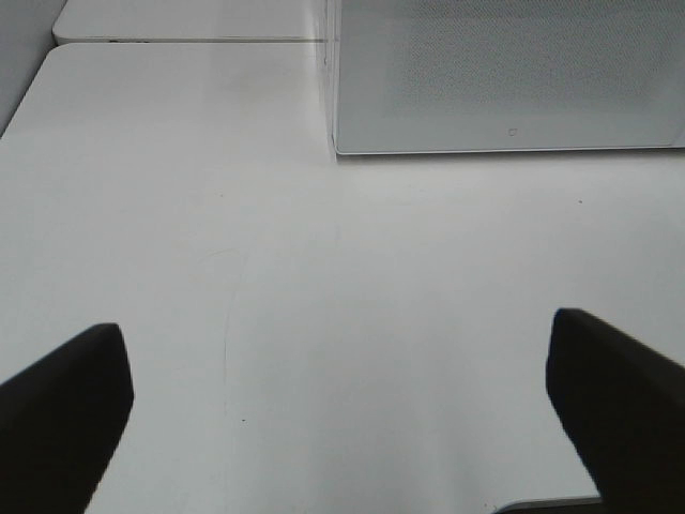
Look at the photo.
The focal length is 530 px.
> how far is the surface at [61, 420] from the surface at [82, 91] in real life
62.8 centimetres
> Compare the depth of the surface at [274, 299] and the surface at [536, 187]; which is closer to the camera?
the surface at [274, 299]
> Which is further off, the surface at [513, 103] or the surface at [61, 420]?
the surface at [513, 103]
